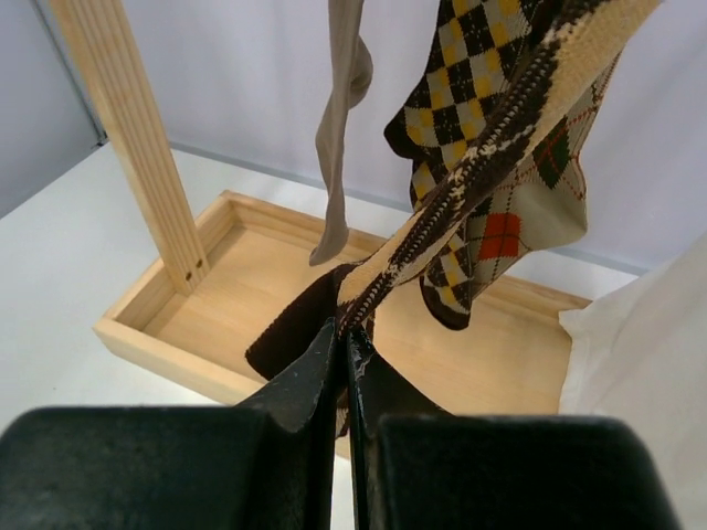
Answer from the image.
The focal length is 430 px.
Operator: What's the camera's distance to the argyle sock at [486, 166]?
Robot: 9.8 cm.
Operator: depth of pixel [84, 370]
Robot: 44.7 cm.
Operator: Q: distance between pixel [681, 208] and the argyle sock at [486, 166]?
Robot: 54.5 cm.
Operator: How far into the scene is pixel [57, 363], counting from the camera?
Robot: 45.2 cm.
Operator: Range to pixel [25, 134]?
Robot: 66.7 cm.
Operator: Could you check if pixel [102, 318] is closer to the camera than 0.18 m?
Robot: Nope.
